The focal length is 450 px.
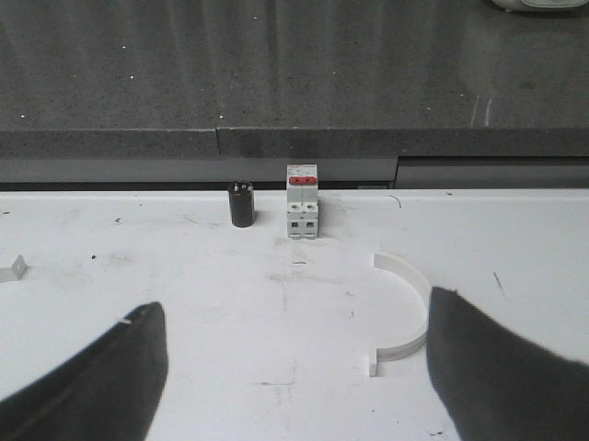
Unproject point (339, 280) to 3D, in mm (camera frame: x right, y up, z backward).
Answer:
(51, -76, -484)

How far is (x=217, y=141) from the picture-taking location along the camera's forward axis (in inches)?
21.76

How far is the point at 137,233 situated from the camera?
1.789 feet

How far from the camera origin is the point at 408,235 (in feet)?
1.758

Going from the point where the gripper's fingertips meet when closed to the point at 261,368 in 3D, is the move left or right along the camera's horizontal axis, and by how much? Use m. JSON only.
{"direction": "left", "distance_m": 0.030}

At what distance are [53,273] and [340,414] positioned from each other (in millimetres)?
338

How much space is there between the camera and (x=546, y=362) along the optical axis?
81 mm

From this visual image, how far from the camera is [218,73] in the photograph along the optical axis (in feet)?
2.192

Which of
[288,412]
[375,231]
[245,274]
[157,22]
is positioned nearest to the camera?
[288,412]

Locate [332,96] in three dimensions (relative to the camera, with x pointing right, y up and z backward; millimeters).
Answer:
(55, 150, -602)

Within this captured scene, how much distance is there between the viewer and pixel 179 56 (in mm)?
722

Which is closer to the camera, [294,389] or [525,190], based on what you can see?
[294,389]

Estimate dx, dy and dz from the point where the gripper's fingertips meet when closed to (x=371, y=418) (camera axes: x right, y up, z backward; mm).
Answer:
(62, -137, -253)

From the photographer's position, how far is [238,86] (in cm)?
63.1

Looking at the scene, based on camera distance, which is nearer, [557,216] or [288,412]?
[288,412]

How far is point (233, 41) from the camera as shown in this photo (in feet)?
2.523

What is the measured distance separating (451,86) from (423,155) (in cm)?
12.8

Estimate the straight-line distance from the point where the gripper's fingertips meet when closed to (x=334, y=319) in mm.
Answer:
340

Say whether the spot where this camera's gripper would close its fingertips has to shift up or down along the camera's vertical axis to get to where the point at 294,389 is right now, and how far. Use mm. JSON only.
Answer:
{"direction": "down", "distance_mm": 122}

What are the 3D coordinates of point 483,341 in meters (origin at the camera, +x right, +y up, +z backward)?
(0.037, -0.025, -0.088)

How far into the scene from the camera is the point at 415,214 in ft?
1.853

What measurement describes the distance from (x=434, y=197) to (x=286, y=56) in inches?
12.70

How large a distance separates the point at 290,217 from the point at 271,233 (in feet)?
0.139

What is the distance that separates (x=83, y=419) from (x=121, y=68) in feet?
2.289

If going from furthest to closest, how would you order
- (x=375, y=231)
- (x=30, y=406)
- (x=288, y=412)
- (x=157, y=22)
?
1. (x=157, y=22)
2. (x=375, y=231)
3. (x=288, y=412)
4. (x=30, y=406)

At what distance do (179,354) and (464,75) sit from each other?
1.714 ft

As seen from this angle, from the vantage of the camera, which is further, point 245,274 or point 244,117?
point 244,117
